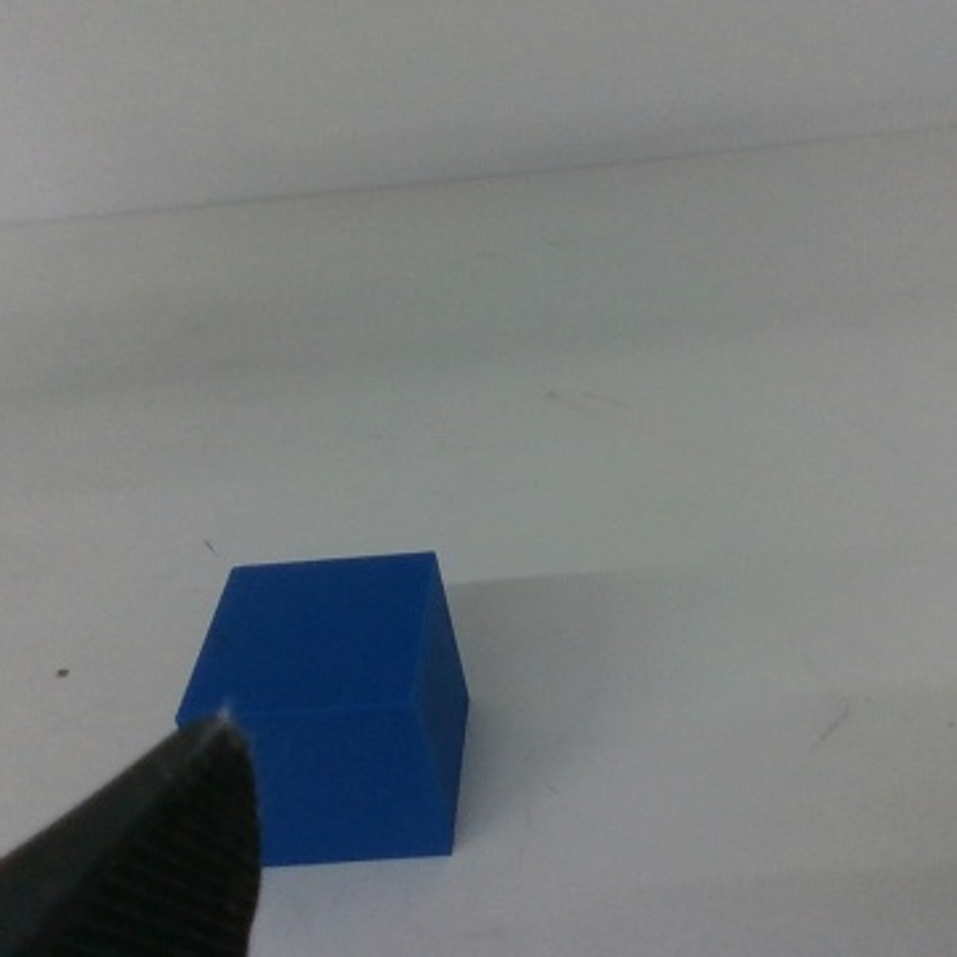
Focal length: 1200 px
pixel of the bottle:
bottle not found
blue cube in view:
yes
